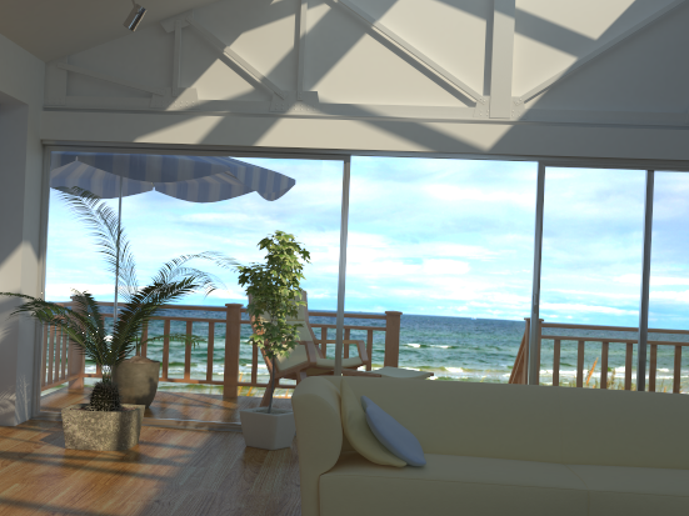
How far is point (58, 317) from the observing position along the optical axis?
7.21 metres

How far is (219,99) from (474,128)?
178 centimetres

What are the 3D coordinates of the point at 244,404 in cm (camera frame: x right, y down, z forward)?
(-71, 103, 779)

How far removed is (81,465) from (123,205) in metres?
2.28

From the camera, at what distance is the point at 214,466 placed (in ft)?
20.8

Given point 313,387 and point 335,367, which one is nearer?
point 313,387

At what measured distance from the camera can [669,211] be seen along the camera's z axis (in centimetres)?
771

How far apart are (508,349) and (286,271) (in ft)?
25.1

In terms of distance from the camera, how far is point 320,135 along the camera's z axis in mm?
7675

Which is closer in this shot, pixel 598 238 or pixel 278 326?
pixel 278 326

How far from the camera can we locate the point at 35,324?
7795 mm

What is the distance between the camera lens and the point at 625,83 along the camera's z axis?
7745mm

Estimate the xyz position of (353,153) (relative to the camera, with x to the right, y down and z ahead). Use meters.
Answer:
(0.06, -0.73, 7.71)

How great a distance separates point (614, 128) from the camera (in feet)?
25.1

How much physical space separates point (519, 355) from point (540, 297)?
2.67 meters

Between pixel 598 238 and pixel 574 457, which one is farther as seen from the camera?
pixel 598 238

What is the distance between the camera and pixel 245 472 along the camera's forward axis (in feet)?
20.4

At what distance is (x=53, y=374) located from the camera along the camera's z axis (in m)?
7.81

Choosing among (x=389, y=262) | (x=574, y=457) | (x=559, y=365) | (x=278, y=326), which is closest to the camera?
(x=574, y=457)

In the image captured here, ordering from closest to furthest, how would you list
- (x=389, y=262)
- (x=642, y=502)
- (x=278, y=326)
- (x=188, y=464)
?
(x=642, y=502)
(x=188, y=464)
(x=278, y=326)
(x=389, y=262)

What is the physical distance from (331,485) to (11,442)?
2.95 metres

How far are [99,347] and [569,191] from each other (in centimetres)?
333

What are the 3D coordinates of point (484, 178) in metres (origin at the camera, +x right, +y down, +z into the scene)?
(1.76, -1.01, 14.30)
